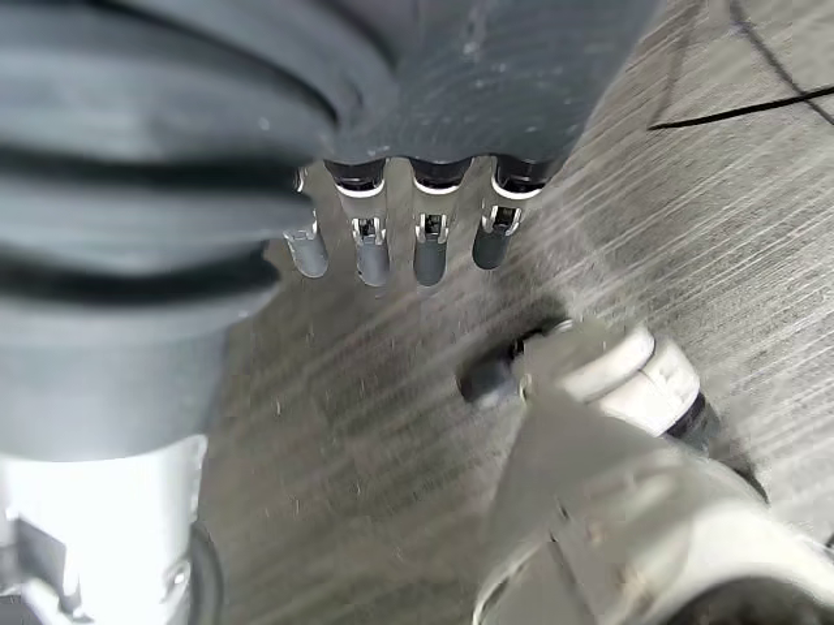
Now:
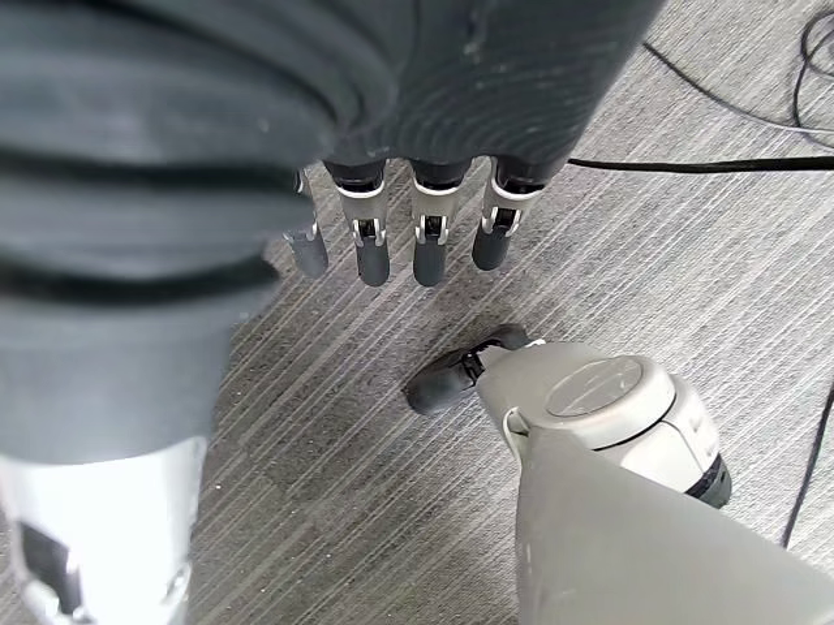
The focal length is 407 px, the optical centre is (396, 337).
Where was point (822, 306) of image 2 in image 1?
out of view
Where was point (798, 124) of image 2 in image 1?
out of view
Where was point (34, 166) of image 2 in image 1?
on the gripper
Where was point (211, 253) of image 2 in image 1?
on the gripper
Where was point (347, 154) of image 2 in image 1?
on the gripper
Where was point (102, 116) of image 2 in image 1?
on the gripper
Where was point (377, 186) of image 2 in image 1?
on the gripper
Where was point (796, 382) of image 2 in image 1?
out of view
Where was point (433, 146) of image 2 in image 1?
on the gripper
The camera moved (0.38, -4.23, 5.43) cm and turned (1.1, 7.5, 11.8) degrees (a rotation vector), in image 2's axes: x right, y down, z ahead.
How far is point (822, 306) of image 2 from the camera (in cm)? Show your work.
In image 1: out of view, so can't triangulate
Depth by eye ≈ 50.6 cm
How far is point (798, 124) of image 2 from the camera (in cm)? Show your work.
In image 1: out of view, so can't triangulate
Depth by eye ≈ 48.8 cm
